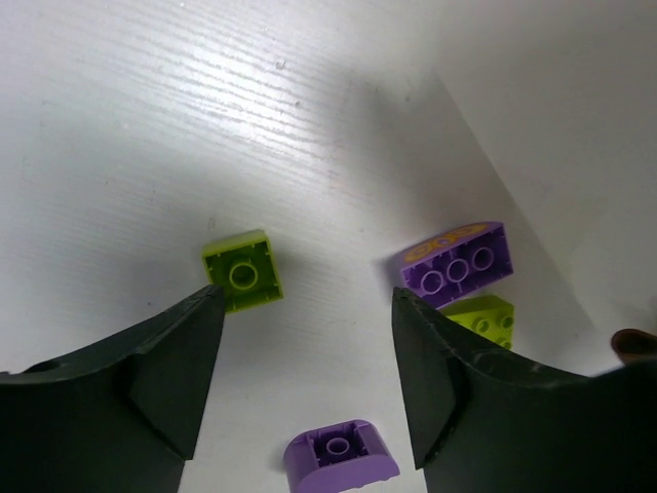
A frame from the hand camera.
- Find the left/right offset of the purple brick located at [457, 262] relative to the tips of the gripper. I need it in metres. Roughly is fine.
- Right 0.08 metres.
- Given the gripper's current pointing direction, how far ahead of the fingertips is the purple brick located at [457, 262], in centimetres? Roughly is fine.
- 5 centimetres.
